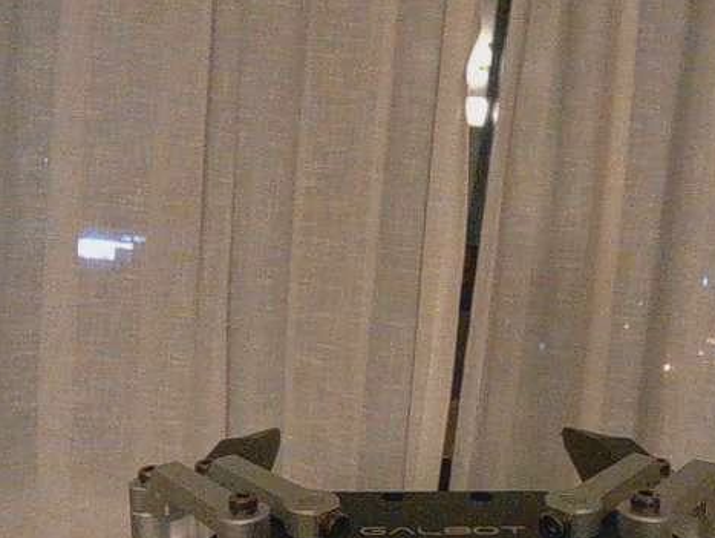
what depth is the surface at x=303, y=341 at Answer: About 76.7 centimeters
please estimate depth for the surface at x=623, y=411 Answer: About 75.3 centimeters
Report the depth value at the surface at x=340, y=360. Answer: About 76.7 centimeters
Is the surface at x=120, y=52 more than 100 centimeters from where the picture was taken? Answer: No
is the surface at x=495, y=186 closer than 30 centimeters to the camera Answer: No
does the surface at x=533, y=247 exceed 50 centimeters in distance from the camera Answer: Yes
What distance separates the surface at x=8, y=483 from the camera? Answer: About 79.7 centimeters
